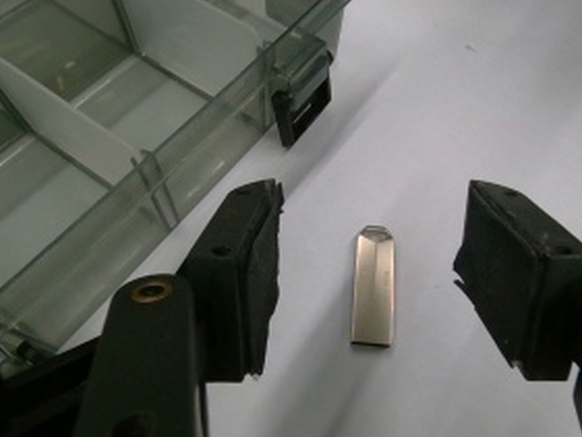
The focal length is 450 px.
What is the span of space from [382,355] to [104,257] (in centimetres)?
8.2

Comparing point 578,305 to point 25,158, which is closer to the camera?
point 578,305

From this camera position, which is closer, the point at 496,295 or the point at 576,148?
the point at 496,295

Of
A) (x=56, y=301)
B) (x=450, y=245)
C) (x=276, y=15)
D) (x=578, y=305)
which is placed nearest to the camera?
(x=578, y=305)

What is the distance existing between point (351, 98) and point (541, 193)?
3.22 inches

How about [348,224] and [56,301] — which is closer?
[56,301]

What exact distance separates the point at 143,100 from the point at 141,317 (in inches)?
4.97

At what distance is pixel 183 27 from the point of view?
14.9 centimetres

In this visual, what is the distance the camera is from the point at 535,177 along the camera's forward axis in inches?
6.36

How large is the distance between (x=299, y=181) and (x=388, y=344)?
0.064 metres

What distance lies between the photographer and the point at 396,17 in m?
0.199

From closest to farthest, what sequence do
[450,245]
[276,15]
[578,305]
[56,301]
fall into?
1. [578,305]
2. [56,301]
3. [450,245]
4. [276,15]

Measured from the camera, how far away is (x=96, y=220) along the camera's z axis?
0.109m

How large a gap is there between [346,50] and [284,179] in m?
0.069

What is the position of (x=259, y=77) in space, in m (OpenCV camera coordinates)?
(-0.009, -0.041, 0.133)

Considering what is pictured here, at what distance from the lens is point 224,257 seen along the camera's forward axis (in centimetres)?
7.2

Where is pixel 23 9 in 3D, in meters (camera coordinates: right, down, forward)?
(-0.076, -0.060, 0.138)

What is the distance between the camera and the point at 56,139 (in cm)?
15.5

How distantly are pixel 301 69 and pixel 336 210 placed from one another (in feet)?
0.156

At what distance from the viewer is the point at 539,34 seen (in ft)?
0.648

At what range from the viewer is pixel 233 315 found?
74mm

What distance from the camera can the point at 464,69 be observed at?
186mm

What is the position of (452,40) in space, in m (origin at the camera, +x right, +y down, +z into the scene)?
(0.072, -0.080, 0.194)
